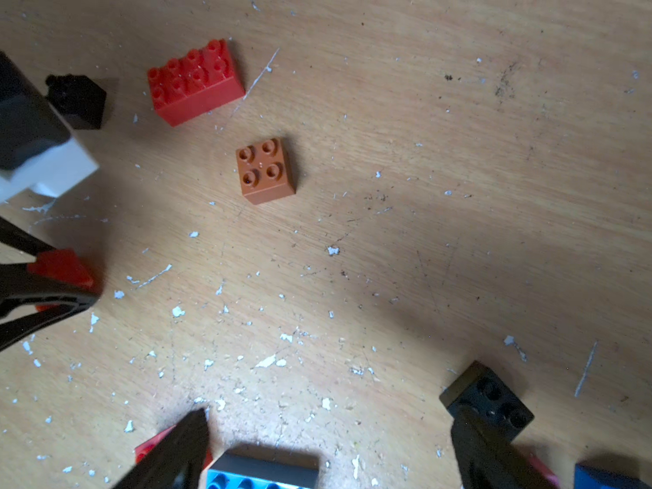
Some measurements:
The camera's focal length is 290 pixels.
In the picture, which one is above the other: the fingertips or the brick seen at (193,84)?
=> the brick seen at (193,84)
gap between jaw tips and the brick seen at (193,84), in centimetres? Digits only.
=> 22.3
